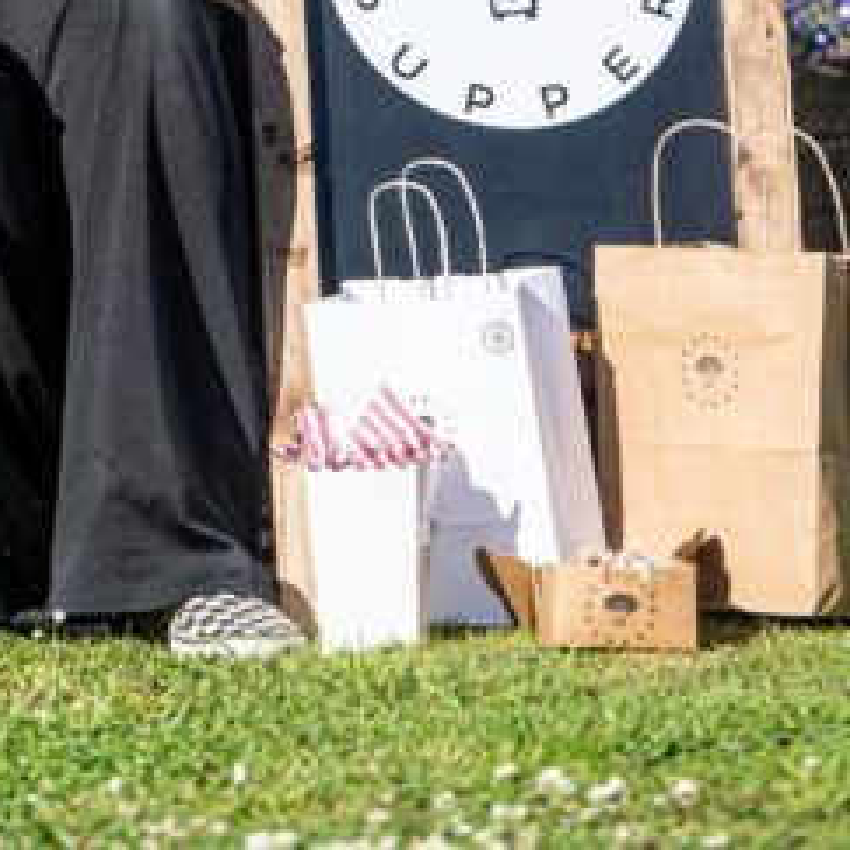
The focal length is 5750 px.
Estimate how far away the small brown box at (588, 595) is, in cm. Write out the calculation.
Endpoints: (482, 578), (699, 581)
True span ~ 20.9 cm
Apparent span = sqrt((699 - 482)**2 + (581 - 578)**2) = 217 px
Depth = focal length * true span / apparent span = 5750 * 20.9 / 217 = 553.8 cm
